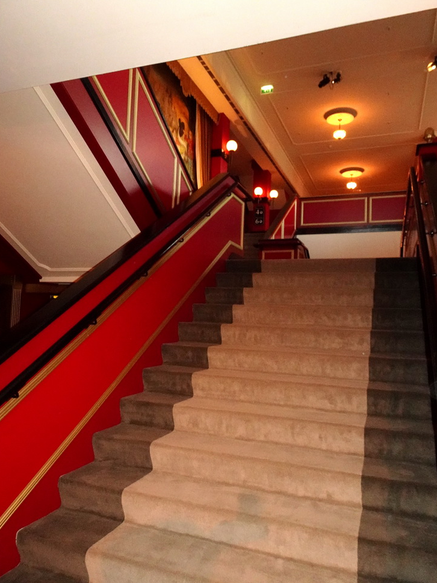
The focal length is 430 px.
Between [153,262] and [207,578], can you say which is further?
[153,262]

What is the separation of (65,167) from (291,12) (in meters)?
2.36

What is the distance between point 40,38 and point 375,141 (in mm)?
9627

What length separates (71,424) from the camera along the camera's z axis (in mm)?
2464

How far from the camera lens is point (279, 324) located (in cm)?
359

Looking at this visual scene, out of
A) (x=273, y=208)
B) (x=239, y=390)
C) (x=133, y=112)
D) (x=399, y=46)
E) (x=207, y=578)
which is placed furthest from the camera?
(x=273, y=208)

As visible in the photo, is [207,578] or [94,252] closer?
[207,578]

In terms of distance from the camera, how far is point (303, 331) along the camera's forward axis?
3270 millimetres

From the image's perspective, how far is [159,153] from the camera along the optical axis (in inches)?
176

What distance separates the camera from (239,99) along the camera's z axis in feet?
24.8

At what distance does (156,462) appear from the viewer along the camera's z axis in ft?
8.08

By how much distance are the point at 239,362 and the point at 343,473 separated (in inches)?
47.9

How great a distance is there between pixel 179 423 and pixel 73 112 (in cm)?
227

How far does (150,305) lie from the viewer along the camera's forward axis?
3.29 meters

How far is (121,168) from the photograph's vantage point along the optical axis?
3644mm

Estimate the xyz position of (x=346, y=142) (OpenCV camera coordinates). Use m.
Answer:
(3.01, -3.50, 10.11)

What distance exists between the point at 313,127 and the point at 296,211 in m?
1.88

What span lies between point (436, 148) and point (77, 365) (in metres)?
5.44

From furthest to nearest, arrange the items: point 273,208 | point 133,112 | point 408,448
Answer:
point 273,208 > point 133,112 > point 408,448

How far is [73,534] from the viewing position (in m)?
2.07

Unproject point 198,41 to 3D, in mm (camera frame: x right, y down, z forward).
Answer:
(-82, -1055, 1823)

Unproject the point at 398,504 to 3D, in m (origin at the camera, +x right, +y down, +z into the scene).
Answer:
(0.83, 0.98, 1.97)
